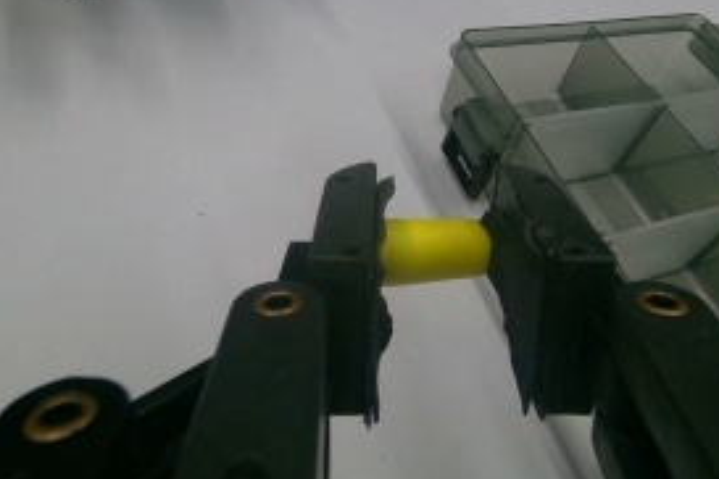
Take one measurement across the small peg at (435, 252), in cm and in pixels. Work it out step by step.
Physical size ~ 1.1 cm
Endpoints: (435, 219), (435, 280)
Size in pixels = 280 - 219 = 61 px
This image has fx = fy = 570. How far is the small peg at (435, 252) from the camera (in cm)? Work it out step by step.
Distance from the camera = focal length * physical size / size in pixels = 570 * 1.1 / 61 = 10.3 cm
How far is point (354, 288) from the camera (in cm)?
7.5
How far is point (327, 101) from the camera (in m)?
0.243
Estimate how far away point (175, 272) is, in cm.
18.0
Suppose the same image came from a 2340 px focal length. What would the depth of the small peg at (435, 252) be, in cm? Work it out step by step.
Distance from the camera = focal length * physical size / size in pixels = 2340 * 1.1 / 61 = 42.2 cm
